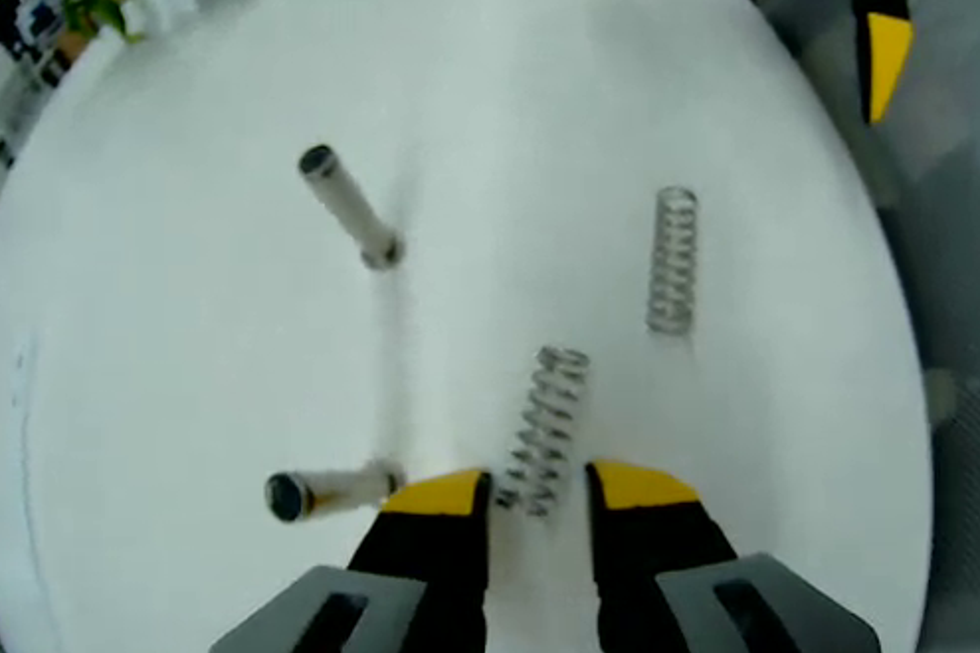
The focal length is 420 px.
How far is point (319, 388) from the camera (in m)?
0.133
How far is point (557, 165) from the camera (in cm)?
16.5
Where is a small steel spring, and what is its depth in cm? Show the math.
Location: (545, 434)
Edge pixels: (524, 424), (572, 438)
Apparent size = √((572 − 524)² + (438 − 424)²) = 50 px
Actual size ≈ 1.5 cm
Distance from the camera = focal length × actual size ÷ apparent size = 420 × 1.5 ÷ 50 = 12.6 cm
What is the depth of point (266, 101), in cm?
19.9
